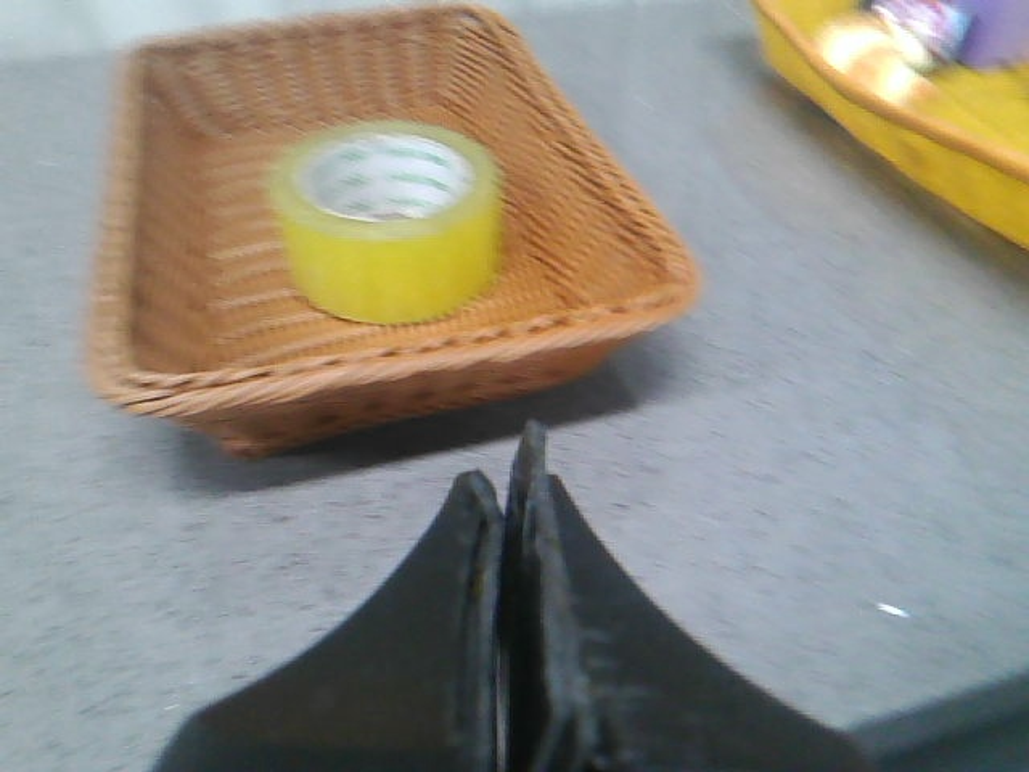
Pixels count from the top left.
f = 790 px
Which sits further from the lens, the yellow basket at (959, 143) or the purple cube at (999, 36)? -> purple cube
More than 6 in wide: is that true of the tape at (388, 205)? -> No
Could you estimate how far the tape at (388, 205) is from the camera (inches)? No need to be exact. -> 17
